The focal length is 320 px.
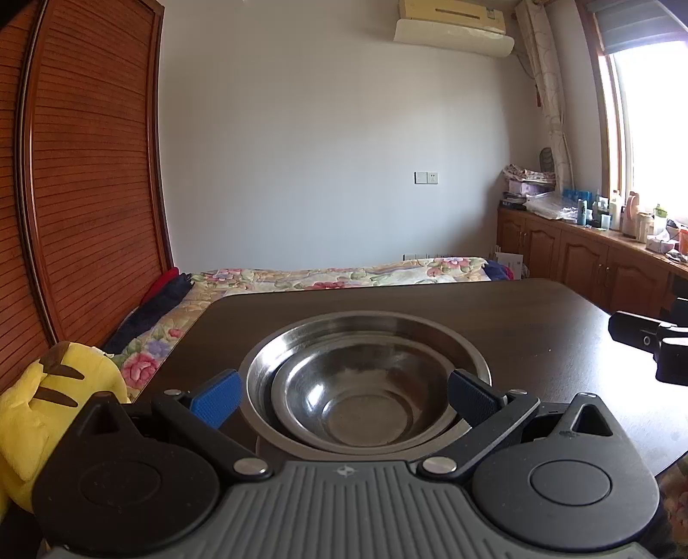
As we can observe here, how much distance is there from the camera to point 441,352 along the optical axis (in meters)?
0.24

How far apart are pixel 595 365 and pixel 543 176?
1.94 metres

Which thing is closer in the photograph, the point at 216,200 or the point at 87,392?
the point at 87,392

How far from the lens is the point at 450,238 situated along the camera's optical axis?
2.15 m

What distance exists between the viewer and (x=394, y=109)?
1818 mm

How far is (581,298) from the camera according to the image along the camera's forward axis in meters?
0.48

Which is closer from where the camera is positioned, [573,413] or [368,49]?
[573,413]

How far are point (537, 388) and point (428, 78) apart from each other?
217.7cm

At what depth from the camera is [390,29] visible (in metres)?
1.58

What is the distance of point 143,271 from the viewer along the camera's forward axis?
1.02m

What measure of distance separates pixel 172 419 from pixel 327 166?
6.782 feet

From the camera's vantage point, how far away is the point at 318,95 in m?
1.75

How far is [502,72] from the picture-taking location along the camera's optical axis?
1702 millimetres

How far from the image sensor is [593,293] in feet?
4.01

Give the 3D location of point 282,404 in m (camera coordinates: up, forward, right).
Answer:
(-0.067, 0.201, -0.045)

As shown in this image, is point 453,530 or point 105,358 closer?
point 453,530

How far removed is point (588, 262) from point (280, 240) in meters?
1.84

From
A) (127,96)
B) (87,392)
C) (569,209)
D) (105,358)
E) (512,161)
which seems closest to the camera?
(87,392)

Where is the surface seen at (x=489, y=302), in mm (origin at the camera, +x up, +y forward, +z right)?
(-1, 479, 219)

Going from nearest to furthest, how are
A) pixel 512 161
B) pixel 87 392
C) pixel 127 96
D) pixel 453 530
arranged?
pixel 453 530
pixel 87 392
pixel 127 96
pixel 512 161

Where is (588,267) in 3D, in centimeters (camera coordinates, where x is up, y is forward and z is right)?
(17.1, 125.2, 115.5)

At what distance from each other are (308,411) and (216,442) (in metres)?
0.16

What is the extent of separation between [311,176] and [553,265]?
156.5cm
